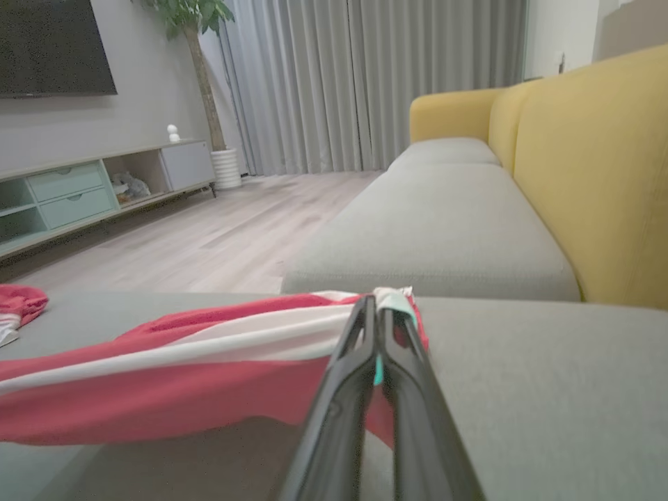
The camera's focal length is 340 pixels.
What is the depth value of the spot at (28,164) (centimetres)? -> About 223.8 centimetres
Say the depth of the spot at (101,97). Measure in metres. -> About 2.669 metres
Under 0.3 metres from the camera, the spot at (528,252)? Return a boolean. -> False
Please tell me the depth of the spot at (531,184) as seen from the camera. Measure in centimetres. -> About 103.4 centimetres
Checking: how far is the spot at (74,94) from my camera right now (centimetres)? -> About 240.3 centimetres
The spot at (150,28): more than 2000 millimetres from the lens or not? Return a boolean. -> True
